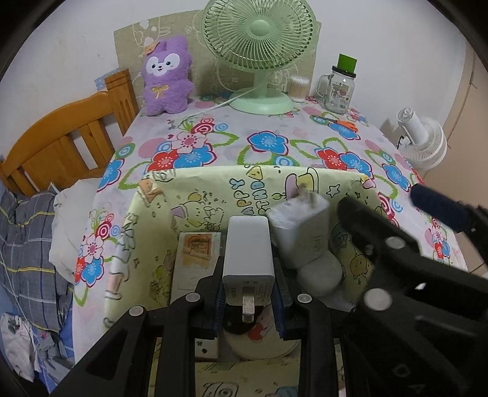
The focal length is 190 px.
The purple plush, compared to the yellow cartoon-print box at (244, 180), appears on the left side in the image.
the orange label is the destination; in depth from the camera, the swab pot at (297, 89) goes closer
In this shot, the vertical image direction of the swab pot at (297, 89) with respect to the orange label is up.
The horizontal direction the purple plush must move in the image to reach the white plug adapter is right.
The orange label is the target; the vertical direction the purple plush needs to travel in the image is down.
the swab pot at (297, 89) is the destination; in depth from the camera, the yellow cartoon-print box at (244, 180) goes farther
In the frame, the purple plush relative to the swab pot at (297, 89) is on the left.
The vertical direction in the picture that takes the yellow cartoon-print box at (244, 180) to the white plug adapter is down.
